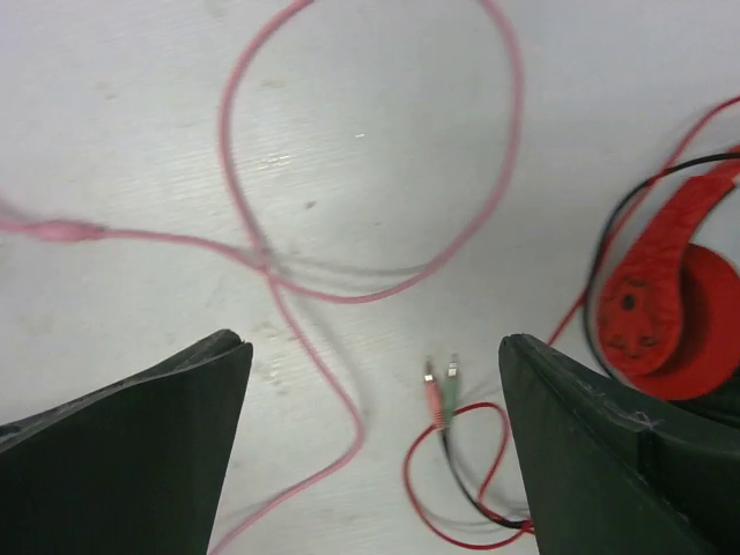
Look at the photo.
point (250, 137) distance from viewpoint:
299 millimeters
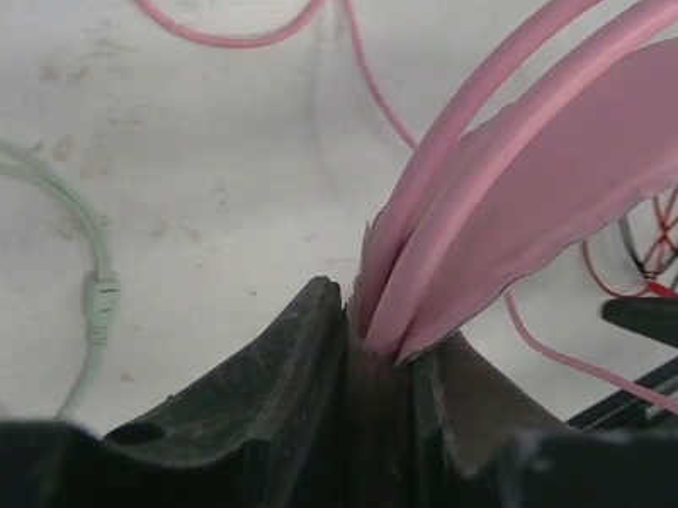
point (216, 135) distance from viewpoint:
347 millimeters
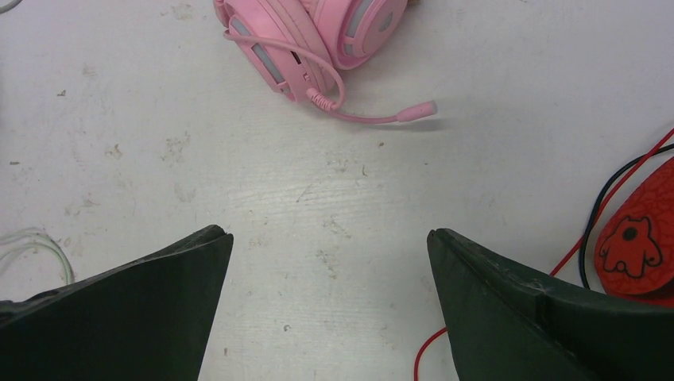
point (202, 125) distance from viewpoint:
340 millimeters
